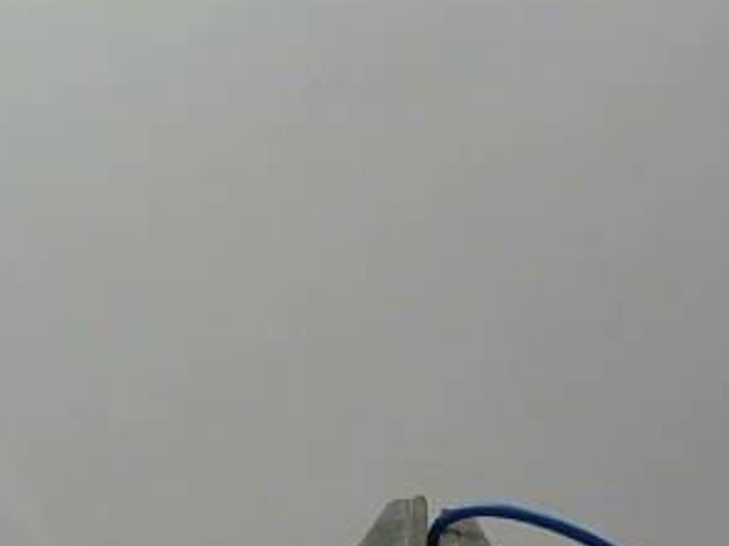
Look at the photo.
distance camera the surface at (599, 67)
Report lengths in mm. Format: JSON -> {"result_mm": 554}
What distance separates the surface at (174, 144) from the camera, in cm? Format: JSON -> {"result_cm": 57.0}
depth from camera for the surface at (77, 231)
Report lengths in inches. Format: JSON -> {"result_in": 22.3}
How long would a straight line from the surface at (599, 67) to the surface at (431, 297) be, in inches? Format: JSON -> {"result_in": 6.3}
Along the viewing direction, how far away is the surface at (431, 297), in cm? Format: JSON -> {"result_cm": 54.0}
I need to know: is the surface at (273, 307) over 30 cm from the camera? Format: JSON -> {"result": true}
